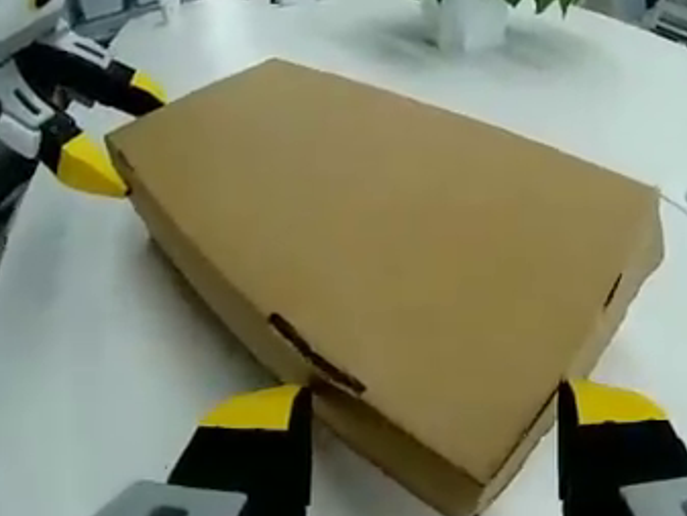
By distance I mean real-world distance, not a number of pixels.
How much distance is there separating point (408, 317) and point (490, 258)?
0.119 feet

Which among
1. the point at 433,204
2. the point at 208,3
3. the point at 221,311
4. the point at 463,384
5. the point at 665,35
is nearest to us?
the point at 463,384

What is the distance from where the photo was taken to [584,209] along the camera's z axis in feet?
0.479

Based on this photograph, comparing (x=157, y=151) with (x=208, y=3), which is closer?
(x=157, y=151)

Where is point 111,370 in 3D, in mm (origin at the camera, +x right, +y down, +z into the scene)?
(-146, 72, 233)

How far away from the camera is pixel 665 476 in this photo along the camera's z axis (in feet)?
0.186

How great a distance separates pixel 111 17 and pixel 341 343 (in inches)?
96.87

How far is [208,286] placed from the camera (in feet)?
0.580

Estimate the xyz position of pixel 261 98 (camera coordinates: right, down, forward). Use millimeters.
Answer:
(-54, -97, 254)

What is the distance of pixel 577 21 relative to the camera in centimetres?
74.0

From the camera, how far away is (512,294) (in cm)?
12.4

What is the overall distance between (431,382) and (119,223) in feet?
1.072

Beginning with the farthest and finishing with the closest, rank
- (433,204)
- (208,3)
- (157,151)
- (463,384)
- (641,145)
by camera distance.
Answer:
(208,3)
(641,145)
(157,151)
(433,204)
(463,384)

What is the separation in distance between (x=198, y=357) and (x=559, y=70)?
0.563m

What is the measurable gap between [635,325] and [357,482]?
0.579 feet

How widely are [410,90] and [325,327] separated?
41.9cm

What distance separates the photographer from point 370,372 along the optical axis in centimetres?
11.4

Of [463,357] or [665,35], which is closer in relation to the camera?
[463,357]

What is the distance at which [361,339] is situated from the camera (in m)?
0.122

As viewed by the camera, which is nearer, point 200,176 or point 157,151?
point 200,176

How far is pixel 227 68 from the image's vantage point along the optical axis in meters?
0.619

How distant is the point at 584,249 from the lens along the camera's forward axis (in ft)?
0.433

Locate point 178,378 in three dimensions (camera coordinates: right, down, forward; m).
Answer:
(-0.096, 0.070, 0.227)
